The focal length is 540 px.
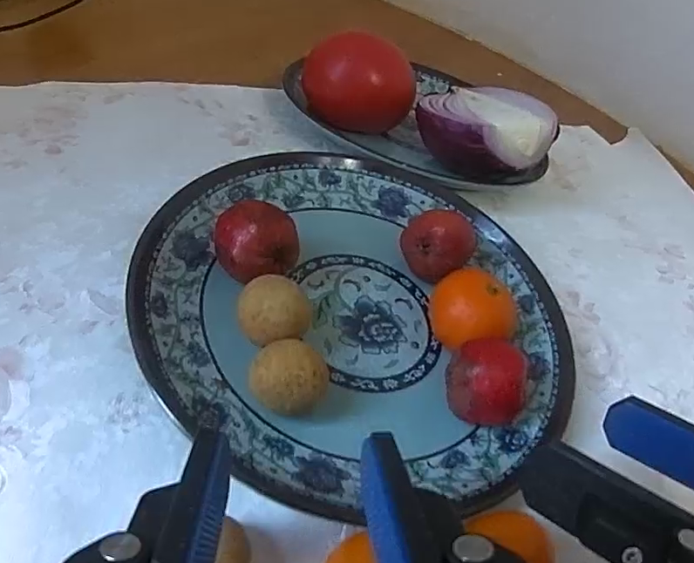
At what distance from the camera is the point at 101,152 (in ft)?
0.811

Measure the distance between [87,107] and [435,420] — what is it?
254 millimetres

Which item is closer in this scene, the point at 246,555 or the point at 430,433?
the point at 246,555

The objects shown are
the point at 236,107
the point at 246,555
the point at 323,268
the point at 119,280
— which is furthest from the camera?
the point at 236,107

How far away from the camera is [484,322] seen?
19.0 centimetres

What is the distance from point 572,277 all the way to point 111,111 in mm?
275

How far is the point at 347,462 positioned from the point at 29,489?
10.0 cm

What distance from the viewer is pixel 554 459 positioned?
4.63 inches

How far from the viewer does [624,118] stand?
50.0cm

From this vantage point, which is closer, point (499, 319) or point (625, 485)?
point (625, 485)

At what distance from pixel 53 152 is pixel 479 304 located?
8.48 inches

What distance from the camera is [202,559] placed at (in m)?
0.080

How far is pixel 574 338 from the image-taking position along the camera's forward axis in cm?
24.1

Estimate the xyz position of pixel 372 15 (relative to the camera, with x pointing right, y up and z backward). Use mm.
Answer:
(33, 280, -515)

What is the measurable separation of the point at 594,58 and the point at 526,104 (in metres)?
0.286

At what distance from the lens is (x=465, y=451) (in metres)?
0.176

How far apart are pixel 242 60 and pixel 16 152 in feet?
0.613

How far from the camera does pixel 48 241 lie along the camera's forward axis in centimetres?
19.8

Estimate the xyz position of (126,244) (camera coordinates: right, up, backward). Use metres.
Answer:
(-0.091, 0.016, -0.208)

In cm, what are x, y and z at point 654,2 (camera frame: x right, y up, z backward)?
(31.0, 27.6, -41.3)

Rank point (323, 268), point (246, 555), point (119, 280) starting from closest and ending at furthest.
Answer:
point (246, 555) → point (119, 280) → point (323, 268)

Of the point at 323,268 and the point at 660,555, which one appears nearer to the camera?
the point at 660,555

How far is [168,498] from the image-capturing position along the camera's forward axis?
0.089 metres
